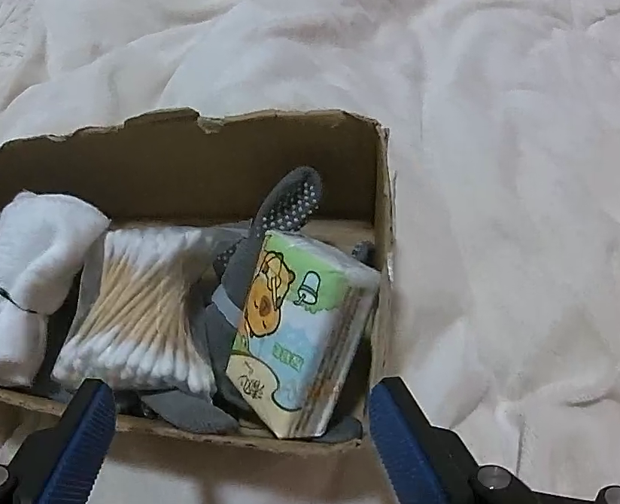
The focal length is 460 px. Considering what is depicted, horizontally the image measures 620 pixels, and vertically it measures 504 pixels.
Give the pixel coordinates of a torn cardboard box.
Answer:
(159, 138)

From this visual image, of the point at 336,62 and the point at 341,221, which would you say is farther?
the point at 336,62

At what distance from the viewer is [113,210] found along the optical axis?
22.8 centimetres

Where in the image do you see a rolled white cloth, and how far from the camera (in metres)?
(39,259), 0.168 metres

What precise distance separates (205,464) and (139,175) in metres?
0.138

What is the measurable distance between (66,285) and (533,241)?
0.259 m

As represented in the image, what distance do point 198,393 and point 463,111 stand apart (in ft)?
0.955

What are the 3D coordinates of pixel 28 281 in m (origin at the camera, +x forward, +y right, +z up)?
(0.164, -0.115, -0.012)

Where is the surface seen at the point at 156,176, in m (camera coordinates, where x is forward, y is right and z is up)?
(0.210, -0.073, 0.036)

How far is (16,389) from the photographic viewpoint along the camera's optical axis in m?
0.166

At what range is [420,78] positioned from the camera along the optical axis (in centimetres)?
36.3

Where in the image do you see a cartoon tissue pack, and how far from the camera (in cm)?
[302,326], 14.9 cm

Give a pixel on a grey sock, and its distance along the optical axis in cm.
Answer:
[287,206], 18.6 cm

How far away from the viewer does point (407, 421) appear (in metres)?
0.095

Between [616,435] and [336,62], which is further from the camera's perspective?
[336,62]

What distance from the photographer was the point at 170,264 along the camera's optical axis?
177 mm

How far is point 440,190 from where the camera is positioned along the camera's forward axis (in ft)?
0.947

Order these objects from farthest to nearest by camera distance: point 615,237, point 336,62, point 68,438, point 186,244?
point 336,62 > point 615,237 > point 186,244 > point 68,438

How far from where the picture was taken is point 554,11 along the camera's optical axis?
17.63 inches

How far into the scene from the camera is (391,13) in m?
0.418

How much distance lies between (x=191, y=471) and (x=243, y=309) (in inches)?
3.01
